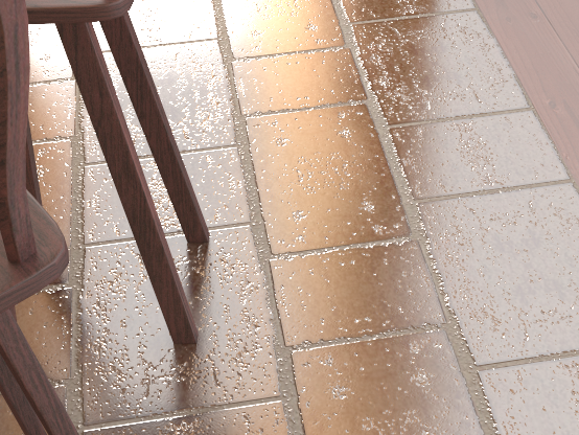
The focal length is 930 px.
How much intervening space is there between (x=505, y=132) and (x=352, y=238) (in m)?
0.58

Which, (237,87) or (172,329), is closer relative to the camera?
(172,329)

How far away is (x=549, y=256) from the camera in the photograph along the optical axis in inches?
85.1

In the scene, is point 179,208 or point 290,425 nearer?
point 290,425

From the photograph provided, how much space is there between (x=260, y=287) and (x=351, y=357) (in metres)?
0.29

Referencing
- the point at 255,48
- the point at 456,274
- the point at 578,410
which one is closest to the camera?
the point at 578,410

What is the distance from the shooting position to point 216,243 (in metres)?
2.23

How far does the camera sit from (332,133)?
251 centimetres

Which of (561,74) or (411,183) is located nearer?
(411,183)

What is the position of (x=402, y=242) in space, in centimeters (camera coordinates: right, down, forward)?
(27, 6, 221)

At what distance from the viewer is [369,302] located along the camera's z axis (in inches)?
81.9

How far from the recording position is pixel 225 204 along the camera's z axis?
2.33 meters

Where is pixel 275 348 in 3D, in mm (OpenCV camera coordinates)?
(-30, 283, 1998)

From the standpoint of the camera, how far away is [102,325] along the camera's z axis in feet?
6.77

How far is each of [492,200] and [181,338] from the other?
85 centimetres

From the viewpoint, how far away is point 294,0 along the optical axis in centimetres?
300

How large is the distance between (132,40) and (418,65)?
117cm

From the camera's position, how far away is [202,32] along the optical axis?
9.46 ft

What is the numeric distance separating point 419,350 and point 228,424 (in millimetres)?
437

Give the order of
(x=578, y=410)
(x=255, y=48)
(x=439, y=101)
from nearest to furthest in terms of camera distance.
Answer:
(x=578, y=410)
(x=439, y=101)
(x=255, y=48)

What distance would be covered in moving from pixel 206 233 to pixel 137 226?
43 cm

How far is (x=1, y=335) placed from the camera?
1.15 metres

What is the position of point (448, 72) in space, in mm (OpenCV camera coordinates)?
(463, -420, 2690)
